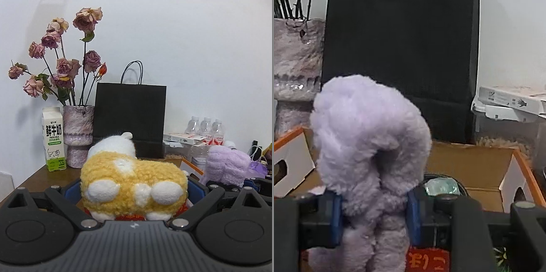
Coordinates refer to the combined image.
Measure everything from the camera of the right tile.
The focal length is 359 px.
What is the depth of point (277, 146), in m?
0.463
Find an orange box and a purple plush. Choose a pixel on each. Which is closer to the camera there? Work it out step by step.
Orange box: at (513, 173), depth ≈ 45.3 cm
Purple plush: at (369, 133), depth ≈ 10.4 cm
Depths: 10.4 < 45.3
Closer to the camera: purple plush
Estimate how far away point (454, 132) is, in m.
0.535
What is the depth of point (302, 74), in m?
0.616
